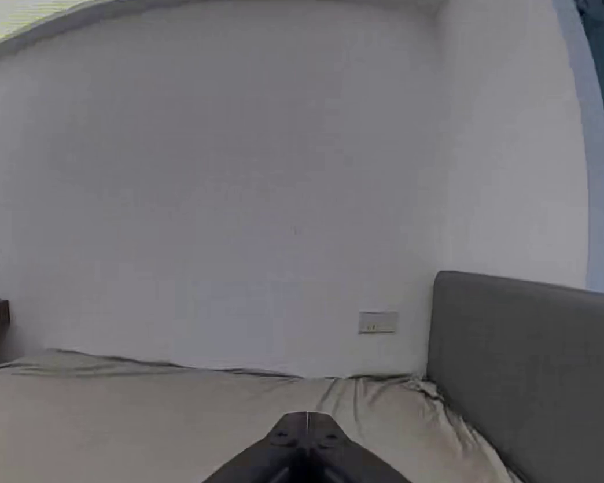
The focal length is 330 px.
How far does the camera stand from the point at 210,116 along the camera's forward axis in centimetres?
142.6

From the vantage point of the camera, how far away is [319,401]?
1125 mm

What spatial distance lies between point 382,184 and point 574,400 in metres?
1.13

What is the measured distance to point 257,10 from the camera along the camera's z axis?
1.44m

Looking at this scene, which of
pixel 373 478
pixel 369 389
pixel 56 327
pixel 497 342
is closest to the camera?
pixel 373 478

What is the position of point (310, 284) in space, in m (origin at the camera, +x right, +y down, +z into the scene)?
(0.036, 0.186, 1.408)

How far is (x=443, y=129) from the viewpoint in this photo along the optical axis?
1.43m

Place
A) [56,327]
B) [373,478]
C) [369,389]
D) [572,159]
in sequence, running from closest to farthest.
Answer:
[373,478]
[572,159]
[369,389]
[56,327]

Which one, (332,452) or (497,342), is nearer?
(332,452)

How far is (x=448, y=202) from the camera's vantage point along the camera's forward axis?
1404 mm

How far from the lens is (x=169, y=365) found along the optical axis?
1.39 m

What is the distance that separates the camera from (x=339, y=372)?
1.40 m

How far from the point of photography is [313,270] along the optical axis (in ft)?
4.63

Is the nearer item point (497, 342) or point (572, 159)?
point (572, 159)

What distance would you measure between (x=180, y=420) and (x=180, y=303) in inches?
23.71

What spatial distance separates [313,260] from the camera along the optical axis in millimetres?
1412

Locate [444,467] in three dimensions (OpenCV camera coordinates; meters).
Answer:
(0.380, 0.588, 0.676)

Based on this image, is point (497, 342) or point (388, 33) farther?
point (388, 33)

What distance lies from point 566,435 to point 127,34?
2382mm

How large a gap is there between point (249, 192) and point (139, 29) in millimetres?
1171

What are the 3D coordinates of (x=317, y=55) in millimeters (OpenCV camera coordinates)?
(73, -897, 1438)

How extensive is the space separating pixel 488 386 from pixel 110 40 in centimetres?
235.7

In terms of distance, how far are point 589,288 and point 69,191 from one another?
2057mm
